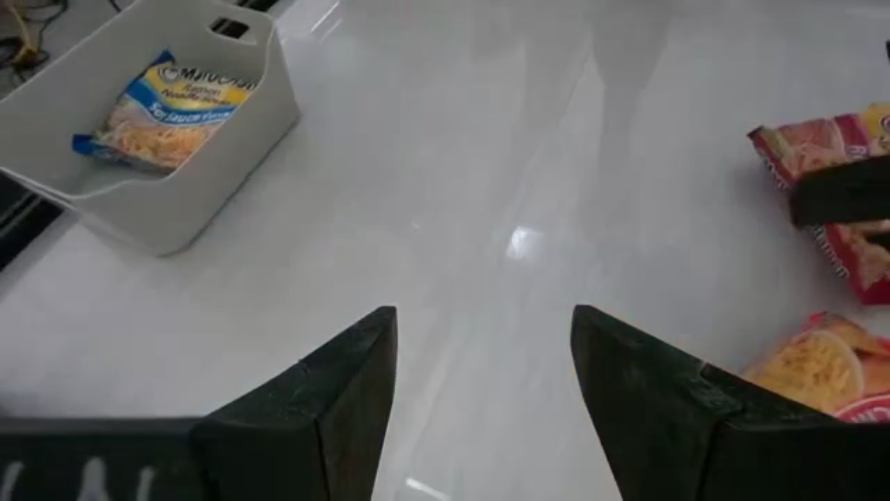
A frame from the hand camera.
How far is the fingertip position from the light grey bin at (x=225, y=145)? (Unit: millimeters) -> approximately 295mm
